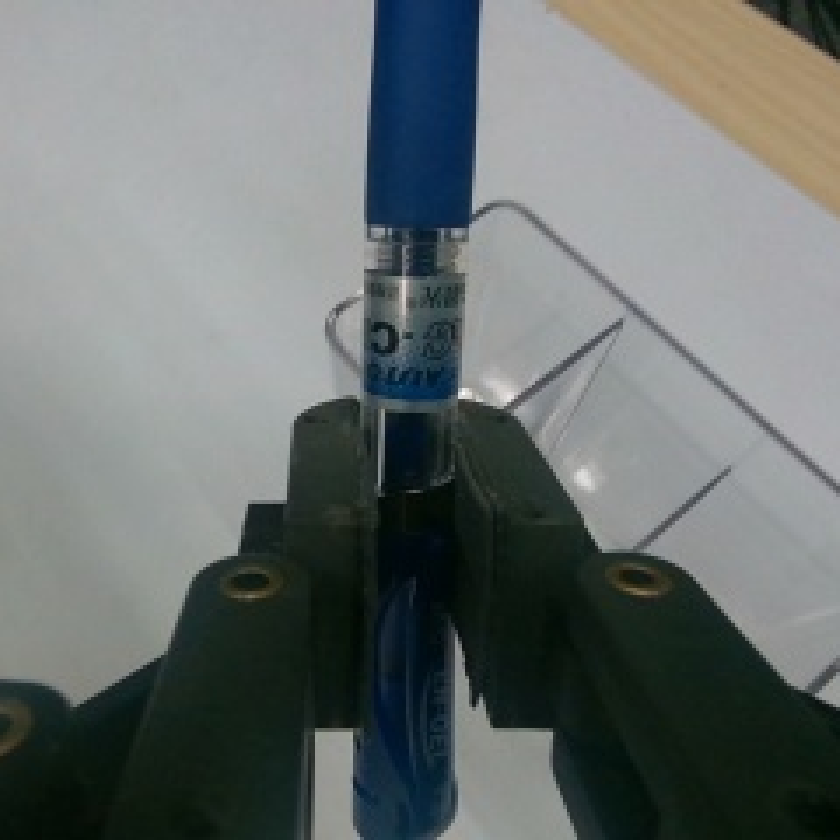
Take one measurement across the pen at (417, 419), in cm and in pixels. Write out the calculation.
Physical size ≈ 1.1 cm
Edges: (364, 418), (452, 420)
Size in pixels = √((452 - 364)² + (420 - 418)²) = 88 px
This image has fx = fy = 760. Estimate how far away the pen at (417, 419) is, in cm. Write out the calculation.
Distance = focal length × physical size / size in pixels = 760 × 1.1 / 88 = 9.5 cm
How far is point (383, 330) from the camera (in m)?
0.092
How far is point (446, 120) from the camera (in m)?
0.087
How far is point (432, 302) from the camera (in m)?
0.091
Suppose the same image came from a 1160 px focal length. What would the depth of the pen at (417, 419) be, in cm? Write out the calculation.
Distance = focal length × physical size / size in pixels = 1160 × 1.1 / 88 = 14.5 cm
